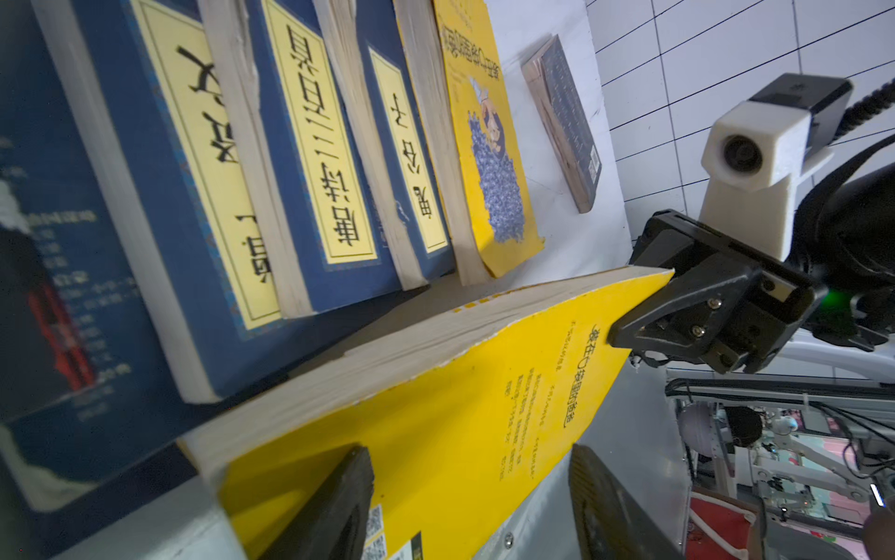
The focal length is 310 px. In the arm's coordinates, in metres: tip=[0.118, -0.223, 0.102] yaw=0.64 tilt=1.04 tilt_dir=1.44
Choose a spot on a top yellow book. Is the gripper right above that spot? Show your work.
Top yellow book: at (508, 241)
Where the gripper would land: (426, 448)
Error right in the picture ≈ 0.108 m
Error up in the picture ≈ 0.102 m
Picture right, in the arm's axes = (cos(yaw), sin(yaw)) = (cos(0.64), sin(0.64)) = (0.802, 0.597)
Picture up, in the arm's axes = (-sin(yaw), cos(yaw)) = (-0.597, 0.802)
Move = error right × picture right + error up × picture up = 0.108 × (0.802, 0.597) + 0.102 × (-0.597, 0.802) = (0.026, 0.146) m
Target = tip + move = (0.118, -0.223) + (0.026, 0.146) = (0.144, -0.077) m
Distance to move = √(0.026² + 0.146²) = 0.148 m
Lined up (within 0.02 m)? 0.148 ≥ 0.02, so no
